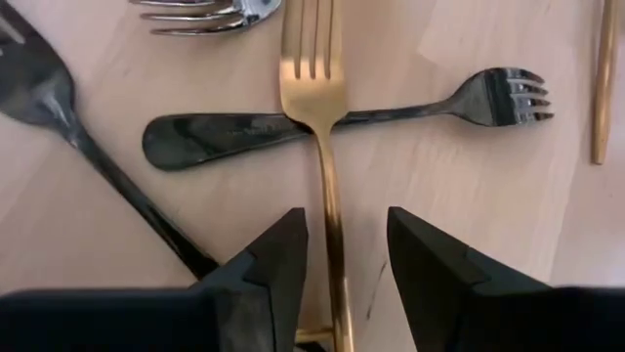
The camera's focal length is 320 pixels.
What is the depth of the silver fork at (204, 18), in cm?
10.8
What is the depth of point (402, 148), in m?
0.125
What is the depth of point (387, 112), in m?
0.123
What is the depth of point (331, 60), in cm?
11.9
